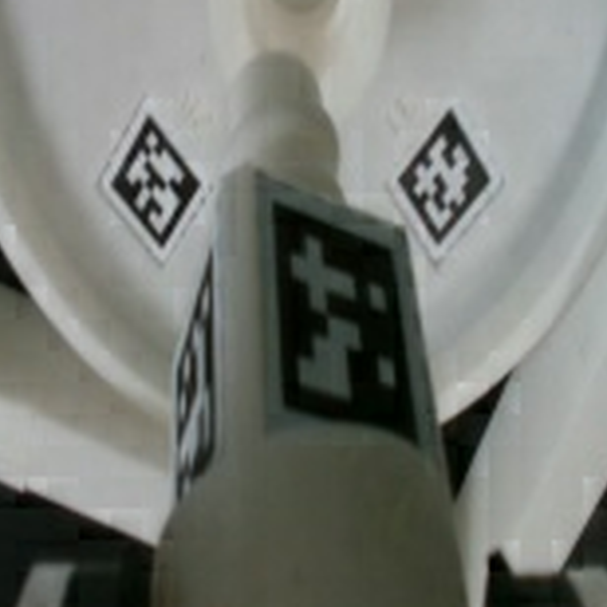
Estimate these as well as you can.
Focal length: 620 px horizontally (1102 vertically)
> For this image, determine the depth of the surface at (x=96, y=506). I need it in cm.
about 19.0 centimeters
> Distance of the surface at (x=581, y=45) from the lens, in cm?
about 17.3 centimeters
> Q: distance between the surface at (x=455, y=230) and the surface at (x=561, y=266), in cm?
about 3.0 centimeters
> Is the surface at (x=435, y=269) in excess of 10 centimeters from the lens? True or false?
true
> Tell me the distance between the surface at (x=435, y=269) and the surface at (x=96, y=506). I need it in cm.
about 11.2 centimeters
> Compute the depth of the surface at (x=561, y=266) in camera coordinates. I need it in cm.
about 18.3 centimeters
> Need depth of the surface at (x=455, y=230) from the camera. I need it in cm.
about 19.0 centimeters
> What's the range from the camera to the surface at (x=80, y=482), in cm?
about 18.7 centimeters
